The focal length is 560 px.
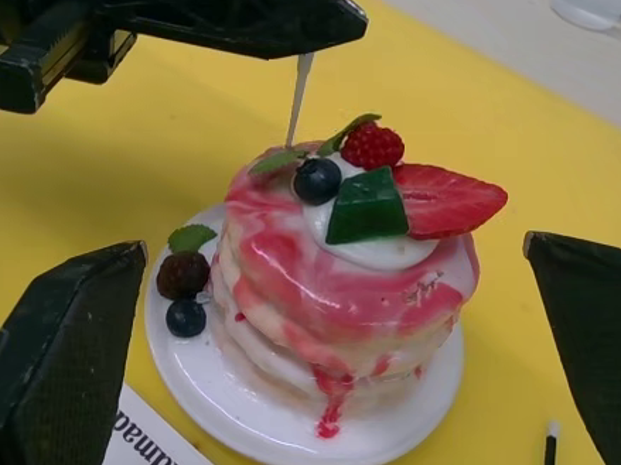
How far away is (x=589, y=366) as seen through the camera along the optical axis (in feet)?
0.283

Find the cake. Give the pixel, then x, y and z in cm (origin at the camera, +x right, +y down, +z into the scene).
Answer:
[348,284], at (1.0, 1.4, 15.6)

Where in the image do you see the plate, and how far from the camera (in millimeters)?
(263, 411), 184 millimeters

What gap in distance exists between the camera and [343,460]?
0.182 meters

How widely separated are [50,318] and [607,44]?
0.602m

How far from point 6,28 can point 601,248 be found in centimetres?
15.1

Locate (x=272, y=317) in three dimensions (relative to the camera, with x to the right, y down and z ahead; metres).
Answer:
(-0.011, 0.025, 0.163)

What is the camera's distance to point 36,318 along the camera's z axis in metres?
0.068

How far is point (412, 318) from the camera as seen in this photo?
6.26 inches

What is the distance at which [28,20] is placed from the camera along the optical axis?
0.462ft

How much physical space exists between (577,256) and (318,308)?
7.8cm

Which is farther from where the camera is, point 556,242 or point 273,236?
point 273,236

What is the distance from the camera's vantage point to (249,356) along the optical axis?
18.1 centimetres

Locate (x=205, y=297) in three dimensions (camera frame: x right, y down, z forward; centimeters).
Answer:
(-3.7, 2.3, 19.7)

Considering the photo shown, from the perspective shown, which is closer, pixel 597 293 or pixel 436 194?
pixel 597 293

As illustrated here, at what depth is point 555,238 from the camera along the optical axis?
0.321 feet

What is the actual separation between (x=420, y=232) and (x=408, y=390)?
0.066m

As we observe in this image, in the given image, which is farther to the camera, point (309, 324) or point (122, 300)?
point (309, 324)

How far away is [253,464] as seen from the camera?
0.186 meters
